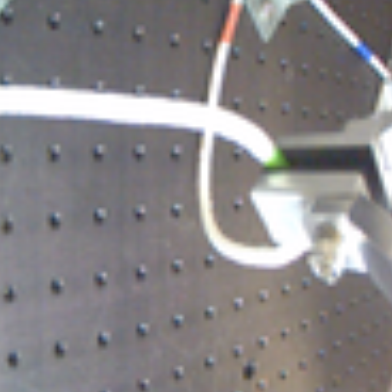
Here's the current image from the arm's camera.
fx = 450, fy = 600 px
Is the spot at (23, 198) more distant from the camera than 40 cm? No
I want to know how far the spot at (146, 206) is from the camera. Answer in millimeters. 265
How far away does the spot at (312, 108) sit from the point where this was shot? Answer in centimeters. 36.0
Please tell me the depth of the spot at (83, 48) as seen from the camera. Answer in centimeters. 23.5
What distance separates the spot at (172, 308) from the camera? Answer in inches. 11.0
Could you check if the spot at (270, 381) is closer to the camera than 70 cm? Yes
